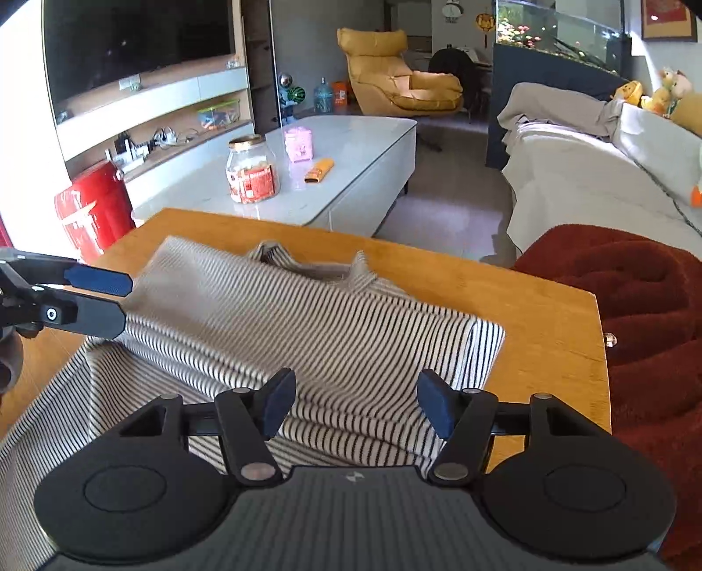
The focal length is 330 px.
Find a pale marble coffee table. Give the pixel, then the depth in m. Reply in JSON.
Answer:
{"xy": [351, 145], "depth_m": 0.990}

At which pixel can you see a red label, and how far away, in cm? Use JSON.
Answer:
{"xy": [251, 171], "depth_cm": 63.4}

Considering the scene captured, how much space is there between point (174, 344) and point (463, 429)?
6.79 inches

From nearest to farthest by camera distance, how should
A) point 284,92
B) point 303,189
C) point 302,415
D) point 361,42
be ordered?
point 302,415, point 303,189, point 361,42, point 284,92

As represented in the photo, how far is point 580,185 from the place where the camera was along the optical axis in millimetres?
679

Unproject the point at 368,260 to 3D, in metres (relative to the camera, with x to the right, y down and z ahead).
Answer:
(0.012, -0.036, 0.299)

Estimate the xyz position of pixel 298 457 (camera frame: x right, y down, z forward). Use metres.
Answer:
(-0.030, 0.083, 0.158)

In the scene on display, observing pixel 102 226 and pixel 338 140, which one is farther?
pixel 338 140

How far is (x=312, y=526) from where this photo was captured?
0.044 meters

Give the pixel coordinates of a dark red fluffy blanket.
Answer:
(649, 308)

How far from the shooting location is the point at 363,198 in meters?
0.851

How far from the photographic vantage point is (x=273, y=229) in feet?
1.154

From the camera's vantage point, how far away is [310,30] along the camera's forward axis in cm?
272.4

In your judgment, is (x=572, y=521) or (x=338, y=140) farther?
(x=338, y=140)

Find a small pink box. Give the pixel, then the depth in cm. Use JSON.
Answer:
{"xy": [299, 144], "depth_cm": 84.6}

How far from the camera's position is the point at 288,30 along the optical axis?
8.047 ft

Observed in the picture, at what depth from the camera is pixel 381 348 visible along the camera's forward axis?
0.627ft

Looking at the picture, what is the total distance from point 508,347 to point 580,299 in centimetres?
10.6

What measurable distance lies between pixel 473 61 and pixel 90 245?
12.581 ft

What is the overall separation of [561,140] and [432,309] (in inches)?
50.06

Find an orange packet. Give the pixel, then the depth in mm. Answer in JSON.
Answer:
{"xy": [320, 170], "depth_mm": 763}

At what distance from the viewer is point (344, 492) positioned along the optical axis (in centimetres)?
5.1
